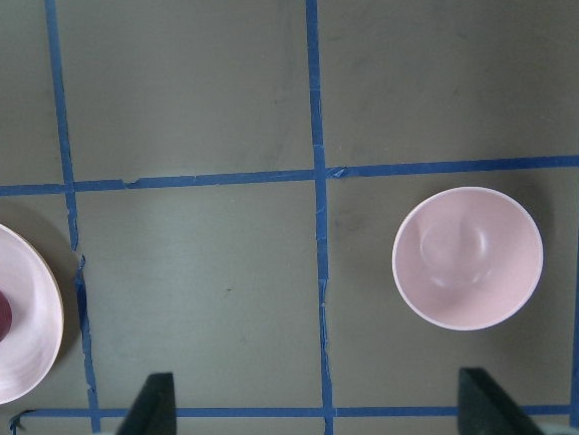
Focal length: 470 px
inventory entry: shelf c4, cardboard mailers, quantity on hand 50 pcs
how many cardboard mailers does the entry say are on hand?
the entry lists 50 pcs on hand.
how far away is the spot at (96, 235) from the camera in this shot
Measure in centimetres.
44.9 cm
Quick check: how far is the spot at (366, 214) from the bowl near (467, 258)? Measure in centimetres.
9.8 cm
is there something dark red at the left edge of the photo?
yes, there is
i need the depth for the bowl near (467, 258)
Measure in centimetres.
42.6 cm
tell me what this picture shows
a pink bowl sits on the right and a pale pink dish with something dark red on it is partly in view on the left, on a grey surface with blue tape lines, with dark gripper fingertips at the bottom.
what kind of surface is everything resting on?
it's a plain grey surface marked off into a grid with blue tape.
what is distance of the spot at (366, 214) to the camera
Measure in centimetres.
43.2 cm
